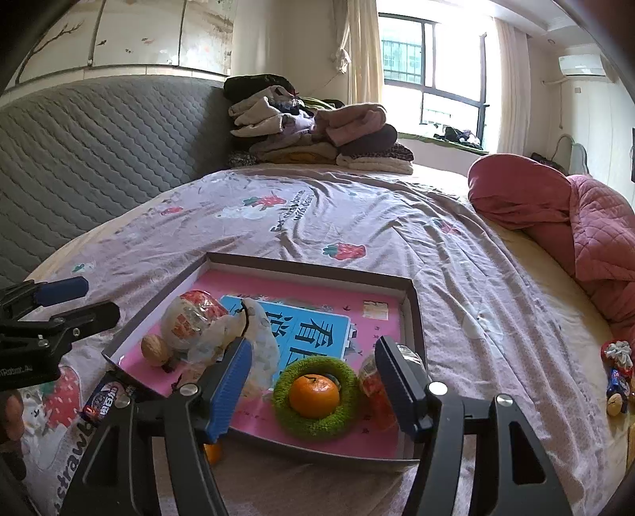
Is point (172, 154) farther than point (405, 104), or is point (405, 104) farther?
point (405, 104)

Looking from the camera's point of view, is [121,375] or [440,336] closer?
[121,375]

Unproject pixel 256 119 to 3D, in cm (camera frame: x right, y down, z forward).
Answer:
(-31.1, -84.5, 107.7)

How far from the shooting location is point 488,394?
0.573ft

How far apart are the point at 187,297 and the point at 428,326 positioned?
275 mm

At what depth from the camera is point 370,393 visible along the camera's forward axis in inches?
6.13

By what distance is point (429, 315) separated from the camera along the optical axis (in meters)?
0.284

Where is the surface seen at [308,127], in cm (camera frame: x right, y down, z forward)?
(-3.6, -86.6, 121.1)

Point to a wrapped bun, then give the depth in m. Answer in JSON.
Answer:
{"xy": [191, 322], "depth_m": 0.211}

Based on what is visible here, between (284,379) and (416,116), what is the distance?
11.700ft

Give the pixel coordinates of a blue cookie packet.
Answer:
[105, 401]

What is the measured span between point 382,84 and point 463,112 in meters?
1.471

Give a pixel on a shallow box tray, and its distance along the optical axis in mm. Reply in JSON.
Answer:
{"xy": [309, 285], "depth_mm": 329}

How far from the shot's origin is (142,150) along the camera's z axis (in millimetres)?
675

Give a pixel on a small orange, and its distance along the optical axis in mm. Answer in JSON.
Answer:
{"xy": [213, 453], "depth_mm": 130}

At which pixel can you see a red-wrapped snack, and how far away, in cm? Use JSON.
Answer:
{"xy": [377, 393], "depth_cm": 15.2}

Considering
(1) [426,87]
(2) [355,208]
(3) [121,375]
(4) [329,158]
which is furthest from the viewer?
(1) [426,87]

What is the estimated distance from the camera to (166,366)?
8.11 inches

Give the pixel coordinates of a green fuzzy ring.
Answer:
(286, 381)

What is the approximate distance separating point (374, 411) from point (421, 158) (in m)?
2.871

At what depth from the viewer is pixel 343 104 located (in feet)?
7.020

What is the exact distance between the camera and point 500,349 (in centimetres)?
22.4

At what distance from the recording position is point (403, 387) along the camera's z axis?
7.9 centimetres
